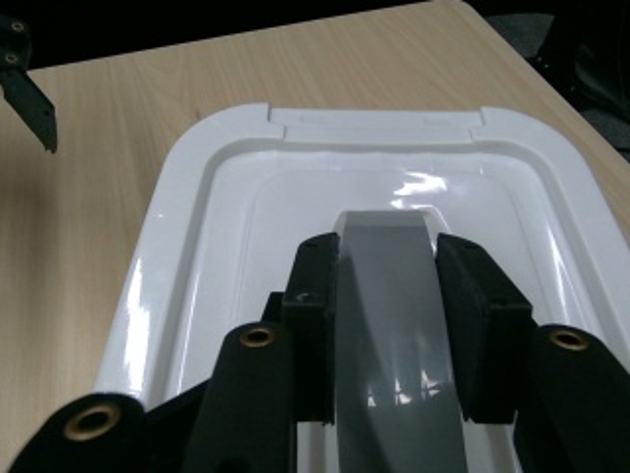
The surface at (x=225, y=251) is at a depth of 145 millimeters.
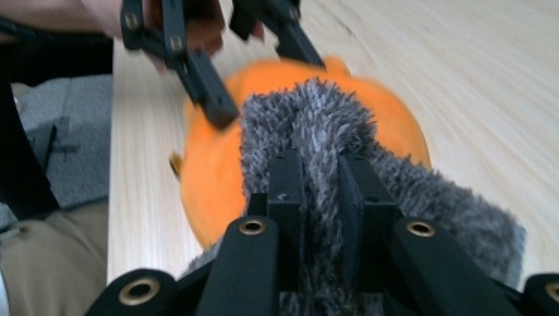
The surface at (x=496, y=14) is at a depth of 373 millimeters.
